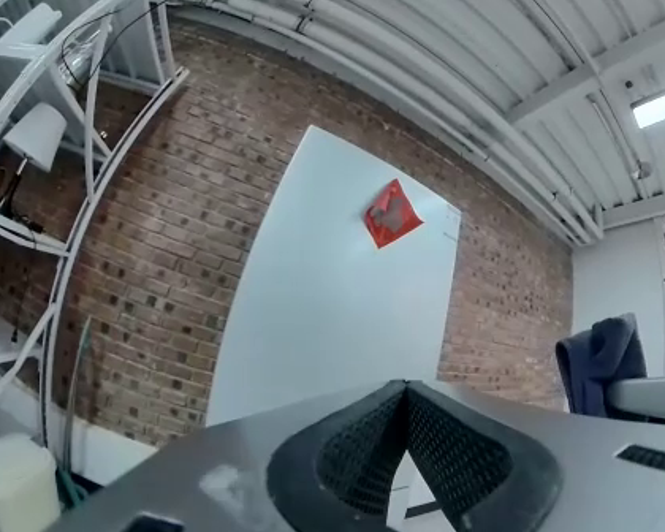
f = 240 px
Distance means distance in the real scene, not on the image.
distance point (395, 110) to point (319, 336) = 161 cm.
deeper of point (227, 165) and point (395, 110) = Point (395, 110).
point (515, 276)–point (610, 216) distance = 173 cm.
